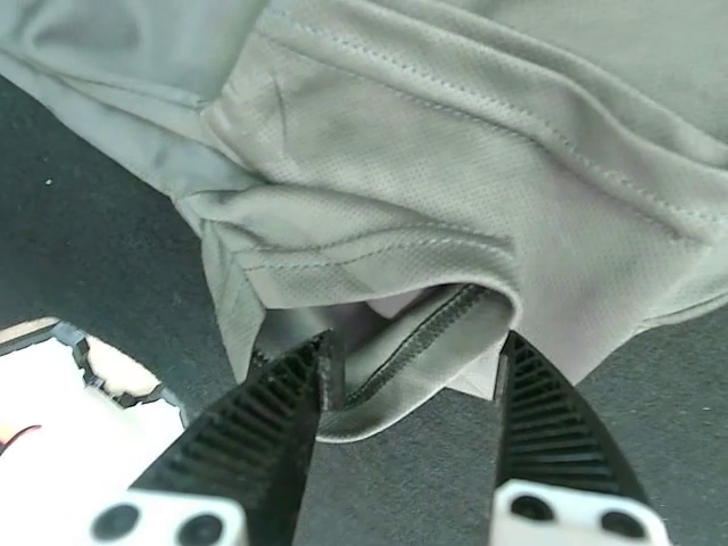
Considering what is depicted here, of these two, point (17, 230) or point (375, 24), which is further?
point (17, 230)

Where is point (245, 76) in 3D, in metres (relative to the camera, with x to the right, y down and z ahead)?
(-0.029, -0.048, 0.133)

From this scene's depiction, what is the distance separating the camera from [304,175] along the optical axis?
140 mm

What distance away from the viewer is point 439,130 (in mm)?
131

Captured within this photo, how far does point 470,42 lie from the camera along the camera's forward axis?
0.403 feet

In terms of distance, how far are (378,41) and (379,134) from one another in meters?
0.02

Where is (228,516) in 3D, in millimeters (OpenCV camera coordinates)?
(-19, 36, 75)

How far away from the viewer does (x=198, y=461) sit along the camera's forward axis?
0.288 ft

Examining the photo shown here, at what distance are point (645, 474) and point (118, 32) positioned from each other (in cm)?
23.4

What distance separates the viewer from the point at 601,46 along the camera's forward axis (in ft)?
0.41

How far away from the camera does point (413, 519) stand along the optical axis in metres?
0.25

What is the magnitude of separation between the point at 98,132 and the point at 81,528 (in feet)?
0.39

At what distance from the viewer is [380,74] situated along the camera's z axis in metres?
0.13

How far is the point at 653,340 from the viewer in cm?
16.7

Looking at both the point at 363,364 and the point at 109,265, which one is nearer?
the point at 363,364

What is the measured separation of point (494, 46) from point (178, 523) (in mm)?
117

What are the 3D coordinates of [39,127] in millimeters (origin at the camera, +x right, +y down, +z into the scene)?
(-108, -47, 177)

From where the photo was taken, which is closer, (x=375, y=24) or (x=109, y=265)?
(x=375, y=24)

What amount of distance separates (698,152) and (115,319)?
0.704 ft

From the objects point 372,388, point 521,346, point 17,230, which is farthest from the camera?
point 17,230

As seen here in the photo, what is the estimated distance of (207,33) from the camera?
137 millimetres

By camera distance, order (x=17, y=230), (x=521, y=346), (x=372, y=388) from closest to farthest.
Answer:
(x=521, y=346) < (x=372, y=388) < (x=17, y=230)
